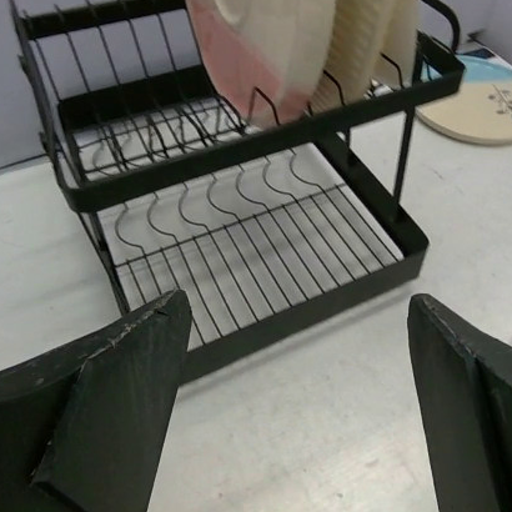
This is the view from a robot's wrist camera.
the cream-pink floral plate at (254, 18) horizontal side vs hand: Left
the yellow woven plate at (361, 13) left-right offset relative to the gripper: Right: 30mm
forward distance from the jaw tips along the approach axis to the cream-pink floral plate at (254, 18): 209mm
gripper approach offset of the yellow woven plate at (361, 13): 187mm
